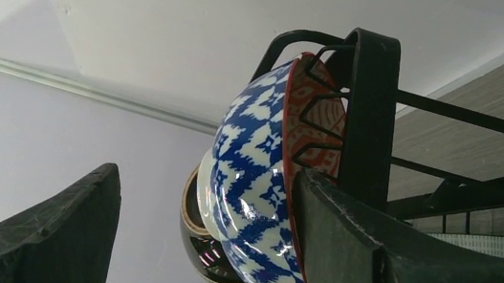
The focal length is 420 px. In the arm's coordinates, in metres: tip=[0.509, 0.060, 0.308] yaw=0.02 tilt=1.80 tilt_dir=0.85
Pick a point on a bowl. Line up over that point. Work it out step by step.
Bowl: at (262, 134)
Where the gripper would land: (221, 178)
Error right in the image ≈ 0.021 m
Error up in the image ≈ -0.007 m (as if seen from straight overhead; perspective puts the point's pixel above the landing spot)
Image right, in the arm's axes = (cos(yaw), sin(yaw)) = (cos(0.02), sin(0.02)) = (1.000, 0.020)
Image up, in the arm's axes = (-sin(yaw), cos(yaw)) = (-0.020, 1.000)
Move = error right × image right + error up × image up = 0.021 × (1.000, 0.020) + (-0.007) × (-0.020, 1.000) = (0.021, -0.007) m
Target = tip + move = (0.509, 0.060) + (0.021, -0.007) = (0.530, 0.053) m
Length of the move = √(0.021² + (-0.007)²) = 0.022 m
Lined up already (within 0.02 m)? 0.022 ≥ 0.02, so no
